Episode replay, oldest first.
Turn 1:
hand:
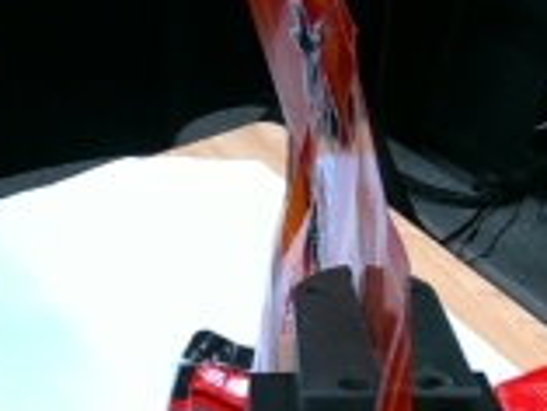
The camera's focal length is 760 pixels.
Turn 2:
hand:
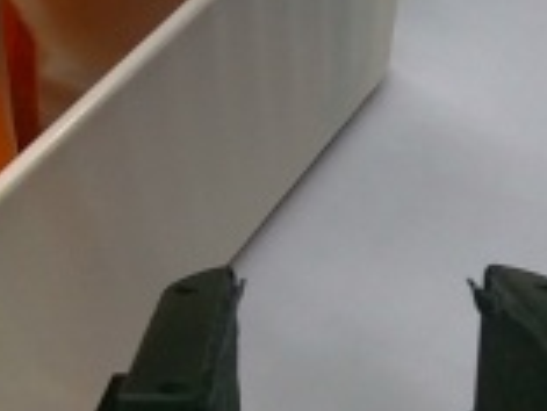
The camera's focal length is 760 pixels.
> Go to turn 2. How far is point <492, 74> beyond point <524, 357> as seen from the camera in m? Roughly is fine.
Around 0.2m, I think.
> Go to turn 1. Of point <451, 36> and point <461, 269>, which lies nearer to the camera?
Point <461, 269> is closer to the camera.
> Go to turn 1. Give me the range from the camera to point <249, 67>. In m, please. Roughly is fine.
Close to 1.8m.
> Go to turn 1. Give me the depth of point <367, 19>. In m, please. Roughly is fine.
Point <367, 19> sits about 1.6m away.
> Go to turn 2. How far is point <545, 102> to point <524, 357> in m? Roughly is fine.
It's about 0.2m.
